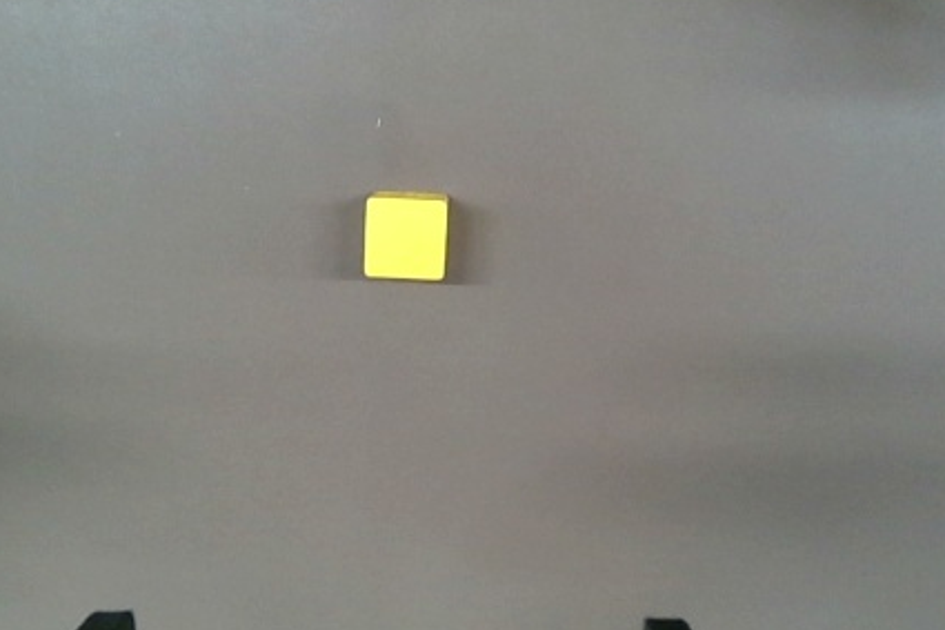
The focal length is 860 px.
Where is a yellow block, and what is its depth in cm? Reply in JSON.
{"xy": [408, 223], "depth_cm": 52.9}
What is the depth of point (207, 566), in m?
0.640
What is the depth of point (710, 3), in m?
0.538
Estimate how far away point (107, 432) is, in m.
0.617
